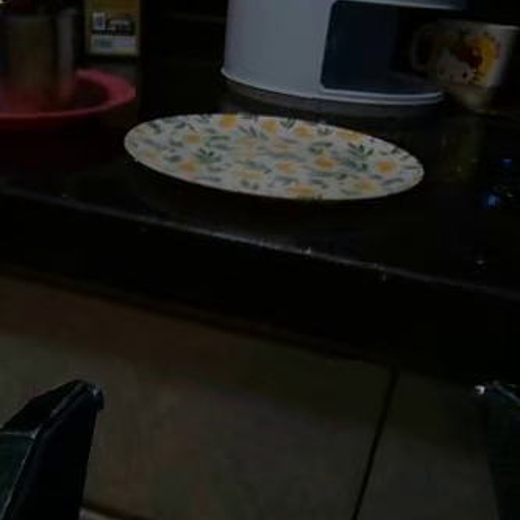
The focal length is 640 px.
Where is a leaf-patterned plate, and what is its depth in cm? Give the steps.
Position in the image: (263, 155)
Edges: (125, 138), (423, 175)
Size in the image = √((423 − 125)² + (175 − 138)²) = 300 px
Physical size ≈ 18.0 cm
Distance = focal length × physical size ÷ size in the image = 640 × 18.0 ÷ 300 = 38.4 cm
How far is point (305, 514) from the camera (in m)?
0.388
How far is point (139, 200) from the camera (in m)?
0.329
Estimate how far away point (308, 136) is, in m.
0.454
